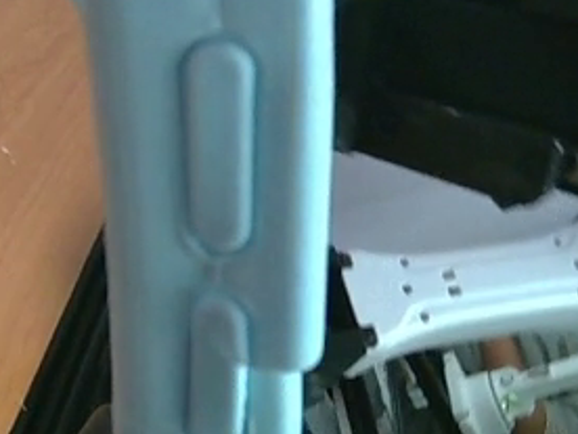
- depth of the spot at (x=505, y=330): 50.8 centimetres
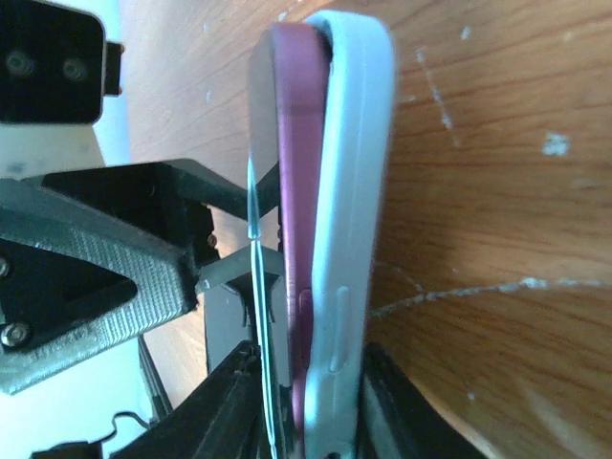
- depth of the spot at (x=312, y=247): 6.5 centimetres
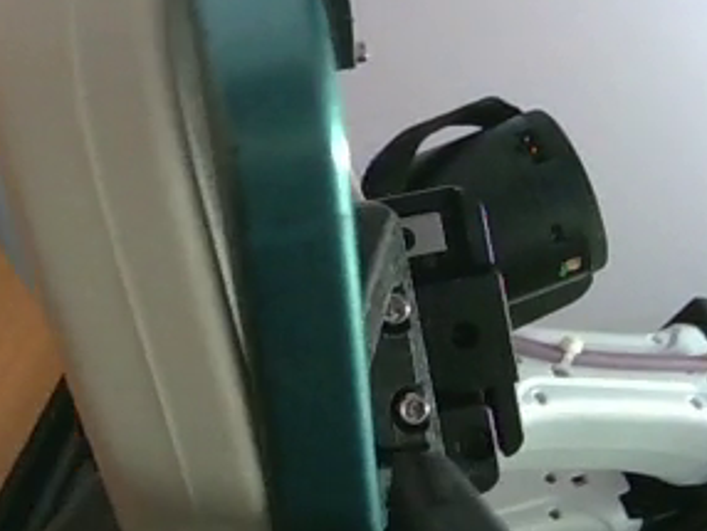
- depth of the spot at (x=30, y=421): 65.8 centimetres
